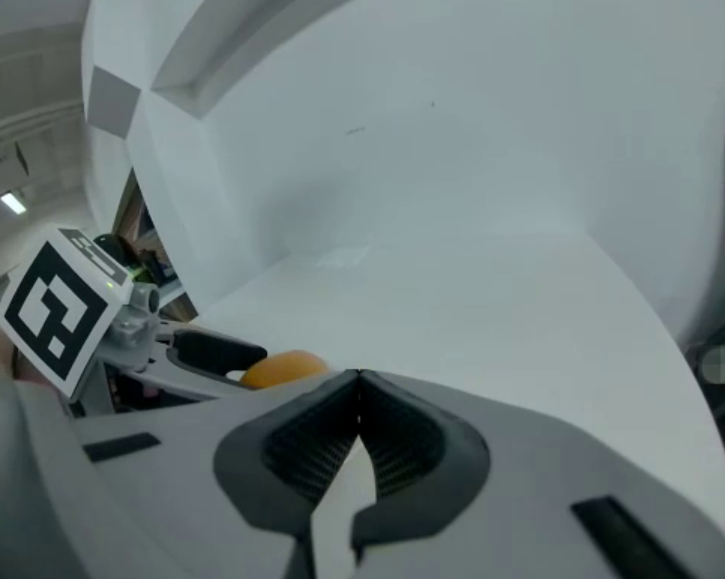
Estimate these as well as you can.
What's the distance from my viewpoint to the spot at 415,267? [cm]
41.7cm.
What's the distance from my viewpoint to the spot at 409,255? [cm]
46.7cm.
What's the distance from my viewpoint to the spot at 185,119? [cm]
55.0cm.
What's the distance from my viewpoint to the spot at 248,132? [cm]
53.5cm.
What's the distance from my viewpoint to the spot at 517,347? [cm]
21.2cm.
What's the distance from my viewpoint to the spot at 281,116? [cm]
46.5cm.
